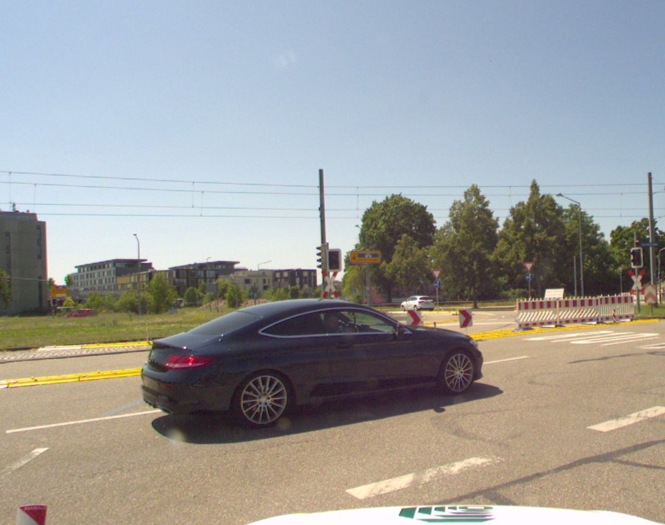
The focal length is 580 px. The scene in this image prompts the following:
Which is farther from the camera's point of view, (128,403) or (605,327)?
(605,327)

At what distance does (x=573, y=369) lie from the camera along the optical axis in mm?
9479

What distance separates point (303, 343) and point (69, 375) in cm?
699

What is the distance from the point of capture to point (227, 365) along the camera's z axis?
21.4 ft

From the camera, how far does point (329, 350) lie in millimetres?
7033

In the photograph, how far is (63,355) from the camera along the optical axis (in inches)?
613

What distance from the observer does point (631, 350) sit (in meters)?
11.8

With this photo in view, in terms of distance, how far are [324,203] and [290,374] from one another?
28404 mm

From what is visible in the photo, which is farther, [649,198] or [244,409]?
[649,198]

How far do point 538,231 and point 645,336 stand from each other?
127 ft

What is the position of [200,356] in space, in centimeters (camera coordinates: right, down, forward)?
(-130, 98, 636)

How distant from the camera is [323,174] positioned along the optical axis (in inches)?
1381

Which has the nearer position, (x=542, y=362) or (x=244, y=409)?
(x=244, y=409)

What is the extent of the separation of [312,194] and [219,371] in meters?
26.0

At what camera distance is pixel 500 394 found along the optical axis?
7655 millimetres

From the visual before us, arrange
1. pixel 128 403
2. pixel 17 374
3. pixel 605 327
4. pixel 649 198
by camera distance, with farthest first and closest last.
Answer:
1. pixel 649 198
2. pixel 605 327
3. pixel 17 374
4. pixel 128 403

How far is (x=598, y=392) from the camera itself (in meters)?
7.41

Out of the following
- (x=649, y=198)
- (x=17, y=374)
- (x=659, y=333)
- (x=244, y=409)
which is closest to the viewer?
(x=244, y=409)

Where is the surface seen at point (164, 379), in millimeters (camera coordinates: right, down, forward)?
(-1608, 1163, 6136)

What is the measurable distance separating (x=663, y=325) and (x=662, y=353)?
8370 mm

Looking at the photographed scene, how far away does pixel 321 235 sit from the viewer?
3462 cm

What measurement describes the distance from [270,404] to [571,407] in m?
3.60

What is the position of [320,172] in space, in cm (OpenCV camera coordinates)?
(-38, -519, 3490)
